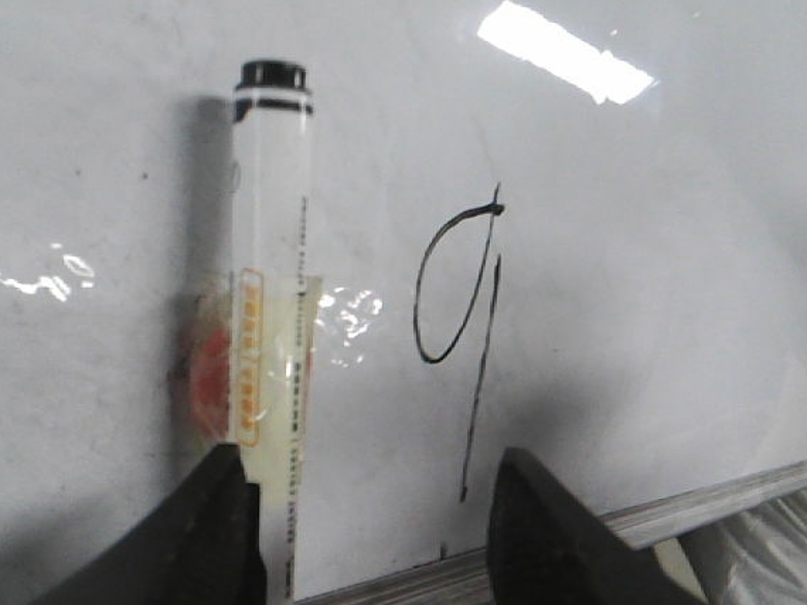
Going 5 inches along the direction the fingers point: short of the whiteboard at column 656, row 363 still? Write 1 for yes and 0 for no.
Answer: 1
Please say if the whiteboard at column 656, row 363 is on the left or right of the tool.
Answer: right
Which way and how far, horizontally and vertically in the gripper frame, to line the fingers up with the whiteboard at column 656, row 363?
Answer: 4.6 inches to the right and 2.1 inches down
